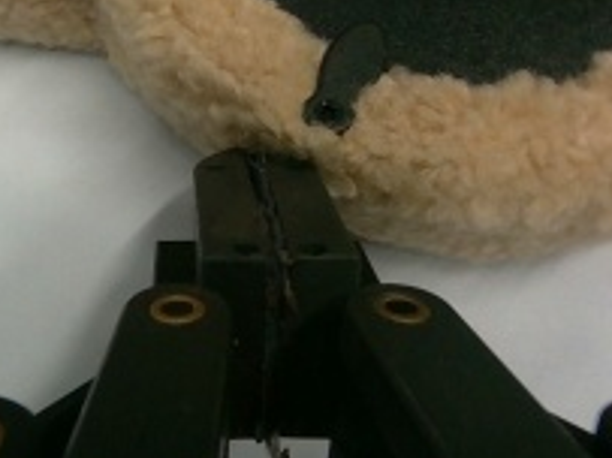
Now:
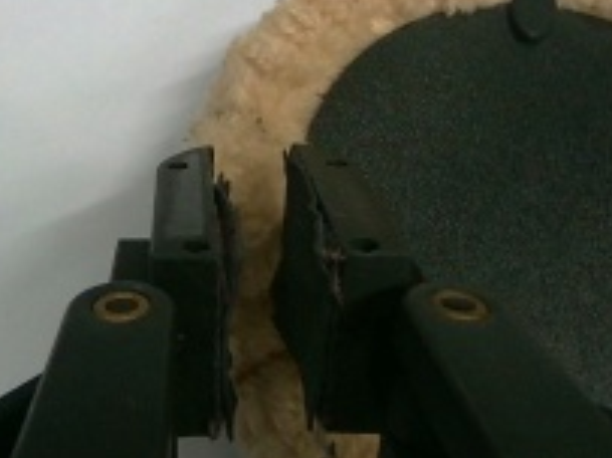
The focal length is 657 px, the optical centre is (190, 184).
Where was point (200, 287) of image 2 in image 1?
on the gripper
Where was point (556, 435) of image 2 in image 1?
on the gripper
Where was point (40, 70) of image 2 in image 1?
out of view
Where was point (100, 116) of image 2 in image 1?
out of view
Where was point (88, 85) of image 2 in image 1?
out of view
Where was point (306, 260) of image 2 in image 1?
on the gripper
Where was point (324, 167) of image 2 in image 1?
on the gripper
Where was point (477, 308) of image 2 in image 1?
on the gripper
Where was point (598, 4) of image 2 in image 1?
out of view
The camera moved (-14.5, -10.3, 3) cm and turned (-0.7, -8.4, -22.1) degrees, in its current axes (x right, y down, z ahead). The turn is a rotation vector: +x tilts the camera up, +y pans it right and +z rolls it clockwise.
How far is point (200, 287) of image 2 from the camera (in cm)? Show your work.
In image 1: it moves with the camera, so can't triangulate
Depth by eye ≈ 7.9 cm
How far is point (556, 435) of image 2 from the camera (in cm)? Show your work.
In image 1: it moves with the camera, so can't triangulate
Depth by eye ≈ 5.4 cm
